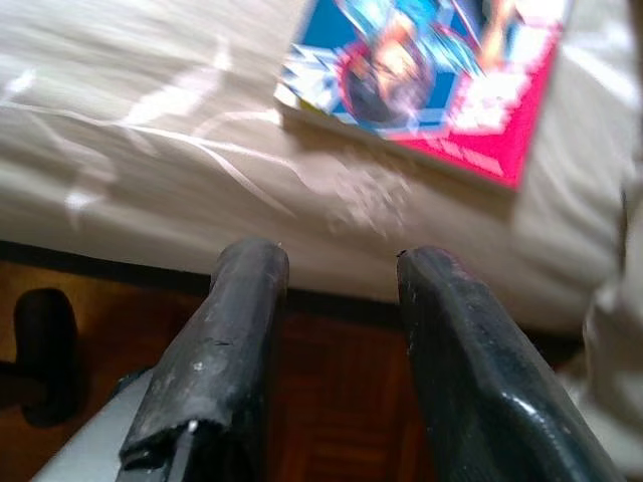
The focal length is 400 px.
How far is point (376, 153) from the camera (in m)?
0.220
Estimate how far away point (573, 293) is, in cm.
23.8
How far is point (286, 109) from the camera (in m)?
0.216
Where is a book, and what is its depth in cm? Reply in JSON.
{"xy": [440, 79], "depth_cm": 22.0}
